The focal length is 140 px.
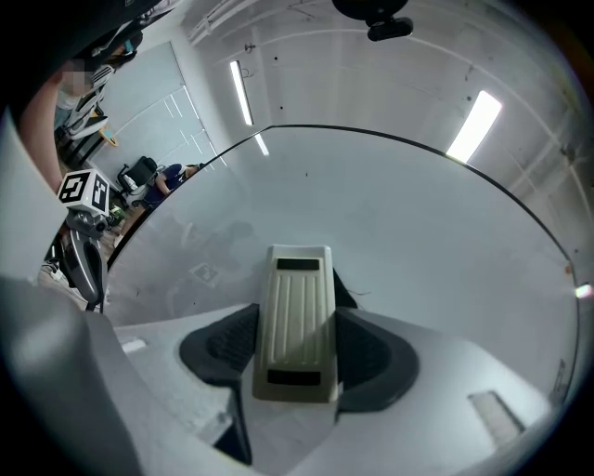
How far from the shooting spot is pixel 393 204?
0.550 ft

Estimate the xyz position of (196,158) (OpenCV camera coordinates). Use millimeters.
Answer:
(-2505, -1939, 2762)

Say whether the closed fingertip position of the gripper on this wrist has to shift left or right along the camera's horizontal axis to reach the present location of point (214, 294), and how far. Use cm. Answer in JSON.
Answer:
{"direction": "left", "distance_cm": 8.9}

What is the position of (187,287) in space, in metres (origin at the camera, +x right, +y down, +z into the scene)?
(-0.147, 0.068, 0.154)

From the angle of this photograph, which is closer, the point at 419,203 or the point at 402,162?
the point at 419,203

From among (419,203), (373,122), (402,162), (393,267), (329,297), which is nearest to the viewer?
(329,297)

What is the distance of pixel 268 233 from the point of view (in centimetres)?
17.8

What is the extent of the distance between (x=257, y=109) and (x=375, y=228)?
3.928 m

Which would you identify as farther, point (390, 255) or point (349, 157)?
point (349, 157)

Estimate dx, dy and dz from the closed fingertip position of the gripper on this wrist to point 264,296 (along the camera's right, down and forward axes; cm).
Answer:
(-1.7, -1.0, -1.1)

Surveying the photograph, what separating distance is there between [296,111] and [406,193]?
10.535 ft

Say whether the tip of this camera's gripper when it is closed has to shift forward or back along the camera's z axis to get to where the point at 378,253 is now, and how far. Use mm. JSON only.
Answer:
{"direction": "forward", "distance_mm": 29}

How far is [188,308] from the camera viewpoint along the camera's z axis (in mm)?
138

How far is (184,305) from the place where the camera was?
141 millimetres

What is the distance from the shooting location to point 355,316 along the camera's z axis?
73 mm

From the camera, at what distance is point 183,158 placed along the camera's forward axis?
8.306 feet

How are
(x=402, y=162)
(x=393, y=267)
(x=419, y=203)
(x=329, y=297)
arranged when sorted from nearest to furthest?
(x=329, y=297), (x=393, y=267), (x=419, y=203), (x=402, y=162)

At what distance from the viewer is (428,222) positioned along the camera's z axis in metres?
0.142

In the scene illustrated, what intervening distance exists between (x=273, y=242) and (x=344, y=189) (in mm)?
131

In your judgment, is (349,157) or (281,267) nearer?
(281,267)

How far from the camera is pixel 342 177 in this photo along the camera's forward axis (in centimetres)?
21.7

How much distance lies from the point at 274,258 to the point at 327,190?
146mm

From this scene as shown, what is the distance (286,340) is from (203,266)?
6.05 inches

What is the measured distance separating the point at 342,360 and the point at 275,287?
2.58 inches

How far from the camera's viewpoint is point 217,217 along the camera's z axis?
0.222 m

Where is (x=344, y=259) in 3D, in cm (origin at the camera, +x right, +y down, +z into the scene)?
(4.9, 2.4, 14.0)

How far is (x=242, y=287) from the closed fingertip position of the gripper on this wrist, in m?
0.064
